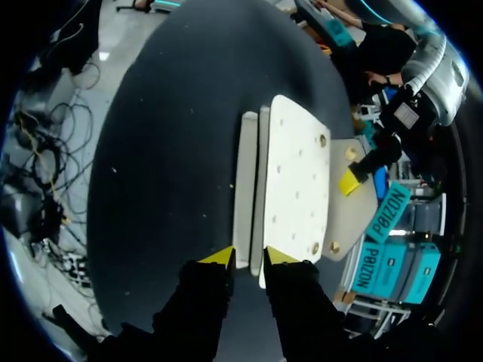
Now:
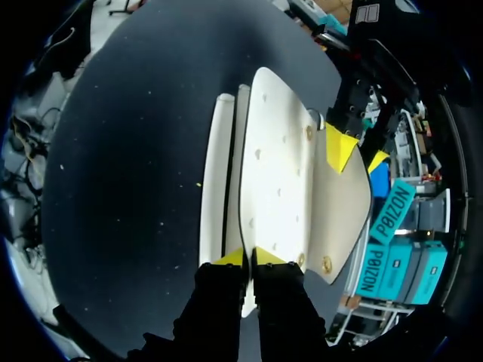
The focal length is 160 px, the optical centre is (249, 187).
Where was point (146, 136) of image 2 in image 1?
[189, 146]
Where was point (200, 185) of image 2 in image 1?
[232, 186]
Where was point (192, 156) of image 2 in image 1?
[225, 163]
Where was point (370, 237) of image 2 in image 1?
[366, 235]
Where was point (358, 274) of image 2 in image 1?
[354, 270]
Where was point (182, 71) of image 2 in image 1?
[213, 88]
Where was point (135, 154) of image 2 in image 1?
[181, 161]
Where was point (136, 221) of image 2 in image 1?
[182, 215]
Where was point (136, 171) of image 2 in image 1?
[183, 175]
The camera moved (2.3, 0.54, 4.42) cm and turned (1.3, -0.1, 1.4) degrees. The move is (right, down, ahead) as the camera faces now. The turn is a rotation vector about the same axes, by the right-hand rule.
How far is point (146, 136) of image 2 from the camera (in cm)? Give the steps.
In image 1: (189, 146)
Lens distortion: too large to triangulate
Depth by eye ~ 10.5 cm
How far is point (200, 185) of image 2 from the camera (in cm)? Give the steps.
In image 1: (232, 186)
Lens distortion: small
Without the rotation = (232, 186) rotated by (-1.3, 0.1, -1.4) degrees = (232, 190)
Shift in x = 232 - 200 = 32 px
Pixels from centre = 232 - 249 = -17 px
Depth = (focal length * move right - pixels from centre * move ahead) / shift = (160 * 2.3 - (-17) * 4.42) / 32 = (368 - (-75.14)) / 32 = 443.14 / 32 = 13.8 cm
